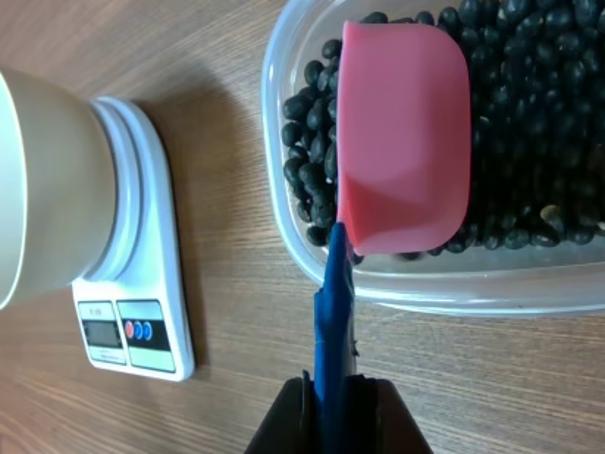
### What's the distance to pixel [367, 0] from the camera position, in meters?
0.166 m.

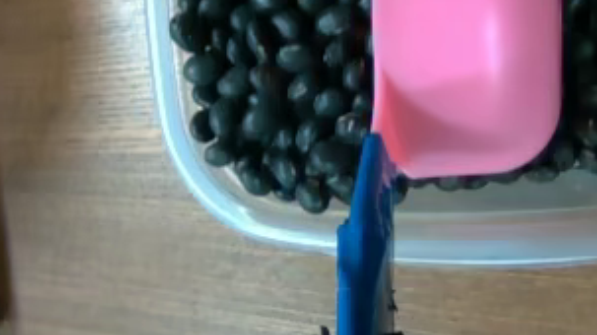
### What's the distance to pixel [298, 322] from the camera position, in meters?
0.256 m.

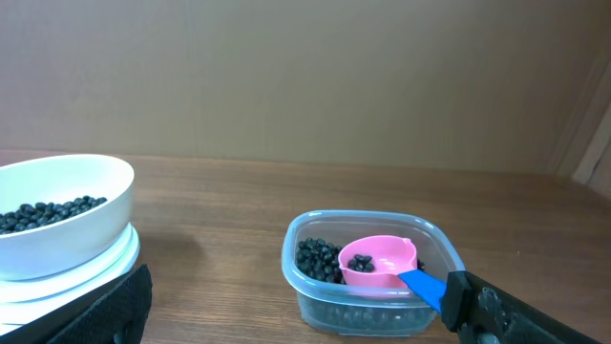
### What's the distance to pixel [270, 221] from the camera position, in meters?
0.448 m.

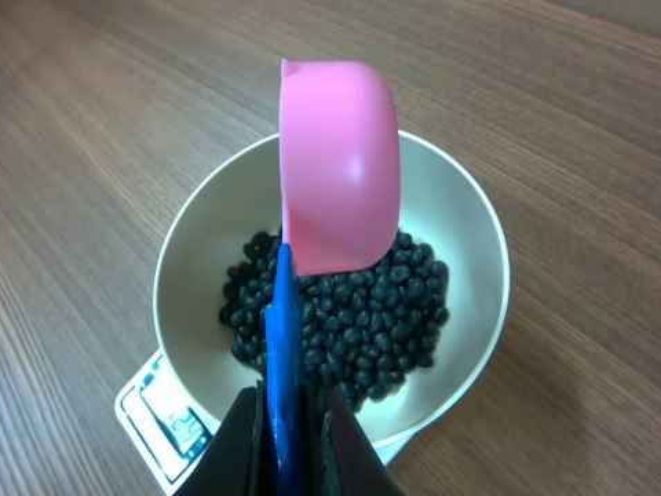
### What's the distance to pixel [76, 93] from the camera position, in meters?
0.468 m.

